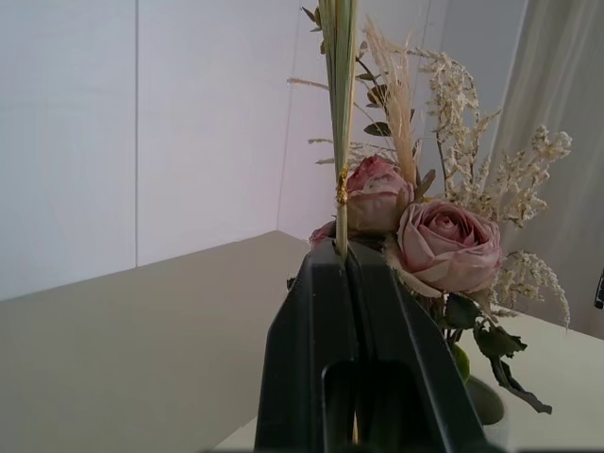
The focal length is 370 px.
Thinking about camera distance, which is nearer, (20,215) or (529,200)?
(529,200)

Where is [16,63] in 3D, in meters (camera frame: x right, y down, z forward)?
(-0.352, -0.206, 0.451)

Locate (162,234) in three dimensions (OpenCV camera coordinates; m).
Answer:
(-0.256, 0.010, 0.682)

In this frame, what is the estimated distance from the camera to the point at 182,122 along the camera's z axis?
2.158 ft

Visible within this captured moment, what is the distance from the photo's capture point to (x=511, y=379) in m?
0.169

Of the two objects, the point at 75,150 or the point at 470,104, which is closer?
the point at 470,104

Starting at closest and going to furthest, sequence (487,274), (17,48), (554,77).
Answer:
(487,274) < (17,48) < (554,77)

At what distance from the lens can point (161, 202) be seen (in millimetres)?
664

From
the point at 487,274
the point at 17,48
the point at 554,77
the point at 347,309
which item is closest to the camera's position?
the point at 347,309

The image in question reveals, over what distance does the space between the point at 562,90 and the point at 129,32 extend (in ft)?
4.600

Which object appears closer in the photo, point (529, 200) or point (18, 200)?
point (529, 200)

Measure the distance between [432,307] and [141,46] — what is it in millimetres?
588

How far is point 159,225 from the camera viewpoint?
2.197ft

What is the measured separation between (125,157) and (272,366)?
61.0 centimetres

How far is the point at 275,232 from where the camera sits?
3.178 feet

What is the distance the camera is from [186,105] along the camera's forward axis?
65.4 centimetres

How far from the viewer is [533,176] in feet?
0.528

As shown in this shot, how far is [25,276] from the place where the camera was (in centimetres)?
51.0

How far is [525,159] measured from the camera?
0.525 feet

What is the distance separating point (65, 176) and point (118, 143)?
0.305ft

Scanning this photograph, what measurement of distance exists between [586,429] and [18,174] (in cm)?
74.1

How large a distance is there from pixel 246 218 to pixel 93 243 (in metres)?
0.350

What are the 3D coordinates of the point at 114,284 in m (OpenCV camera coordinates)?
(-0.305, 0.090, 0.600)
